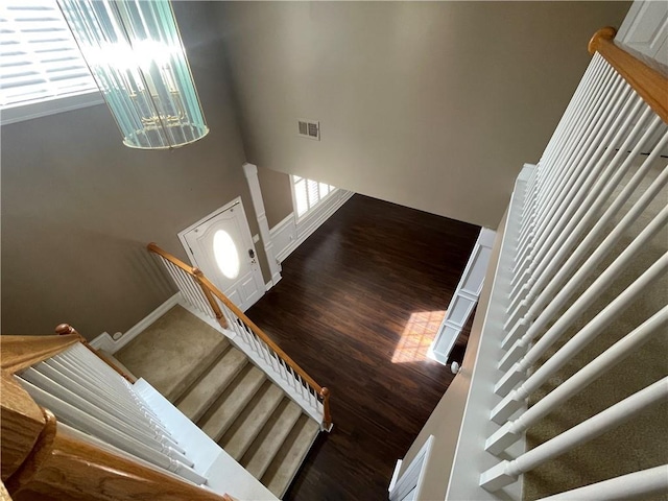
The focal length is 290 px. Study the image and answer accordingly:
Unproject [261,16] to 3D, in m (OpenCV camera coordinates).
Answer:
(-0.66, -2.13, 2.60)

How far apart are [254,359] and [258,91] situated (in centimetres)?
296

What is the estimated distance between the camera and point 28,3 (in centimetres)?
183

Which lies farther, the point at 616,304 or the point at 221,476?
the point at 221,476

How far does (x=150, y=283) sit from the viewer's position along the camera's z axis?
3.16 m

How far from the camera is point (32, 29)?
6.17 feet

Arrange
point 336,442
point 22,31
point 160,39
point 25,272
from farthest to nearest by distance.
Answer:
1. point 336,442
2. point 25,272
3. point 22,31
4. point 160,39

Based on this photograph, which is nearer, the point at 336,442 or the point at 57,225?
the point at 57,225

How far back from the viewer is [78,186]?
2324mm

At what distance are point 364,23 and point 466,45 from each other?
0.80 meters

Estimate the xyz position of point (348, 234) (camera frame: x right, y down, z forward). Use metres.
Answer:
(0.30, -0.35, 6.15)

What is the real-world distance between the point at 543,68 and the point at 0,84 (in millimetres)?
3500

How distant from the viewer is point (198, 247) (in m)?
3.58

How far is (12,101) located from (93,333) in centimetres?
204

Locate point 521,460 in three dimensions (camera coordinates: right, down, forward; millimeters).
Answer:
(422, 474, 645)

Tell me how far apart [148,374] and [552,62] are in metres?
4.23

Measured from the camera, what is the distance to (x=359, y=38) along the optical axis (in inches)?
91.2

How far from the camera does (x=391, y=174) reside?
113 inches

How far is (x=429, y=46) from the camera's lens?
7.02 ft

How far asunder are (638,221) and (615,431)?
4.03 ft

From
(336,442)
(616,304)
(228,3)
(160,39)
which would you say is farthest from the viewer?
(336,442)

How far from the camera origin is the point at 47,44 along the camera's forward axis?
1965 mm

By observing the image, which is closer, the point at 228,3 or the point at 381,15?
the point at 381,15
